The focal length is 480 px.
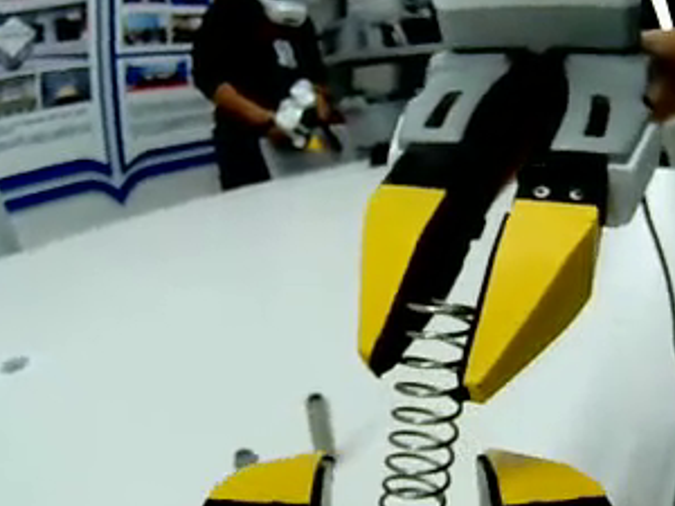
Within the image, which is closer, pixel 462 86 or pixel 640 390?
pixel 462 86

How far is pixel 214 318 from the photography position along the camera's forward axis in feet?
1.847

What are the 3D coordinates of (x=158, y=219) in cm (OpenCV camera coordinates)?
(-43.7, -7.8, 110.5)

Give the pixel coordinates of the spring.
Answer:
(421, 405)

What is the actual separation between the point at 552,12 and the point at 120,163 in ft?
7.774

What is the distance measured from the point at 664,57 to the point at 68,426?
50.5 centimetres

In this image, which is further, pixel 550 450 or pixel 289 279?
pixel 289 279

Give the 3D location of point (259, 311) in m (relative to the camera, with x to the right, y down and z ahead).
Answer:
(-0.094, 0.071, 0.570)

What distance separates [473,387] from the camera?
87 mm

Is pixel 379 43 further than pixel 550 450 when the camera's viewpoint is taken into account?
Yes

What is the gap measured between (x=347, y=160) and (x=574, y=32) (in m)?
1.589

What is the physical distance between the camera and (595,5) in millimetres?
125

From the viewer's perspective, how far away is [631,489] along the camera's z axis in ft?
0.785

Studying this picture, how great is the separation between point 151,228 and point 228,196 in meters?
0.308

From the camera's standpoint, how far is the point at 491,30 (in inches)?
6.00

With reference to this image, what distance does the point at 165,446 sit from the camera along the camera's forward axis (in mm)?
341

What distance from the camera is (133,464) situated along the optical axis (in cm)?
32.0

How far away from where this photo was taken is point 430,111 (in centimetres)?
14.7
